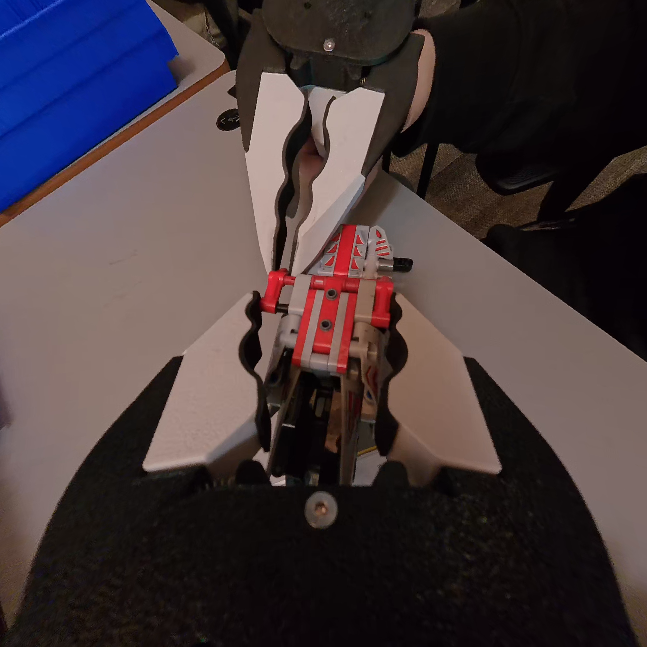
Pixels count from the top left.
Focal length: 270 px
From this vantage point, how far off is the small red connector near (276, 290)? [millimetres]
~135 mm

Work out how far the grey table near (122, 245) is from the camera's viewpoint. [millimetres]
~278 mm

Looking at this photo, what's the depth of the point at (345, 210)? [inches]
~5.6 in

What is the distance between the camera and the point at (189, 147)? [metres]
~0.310 m

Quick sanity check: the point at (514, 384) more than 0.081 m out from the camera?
Yes

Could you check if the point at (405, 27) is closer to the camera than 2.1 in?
No

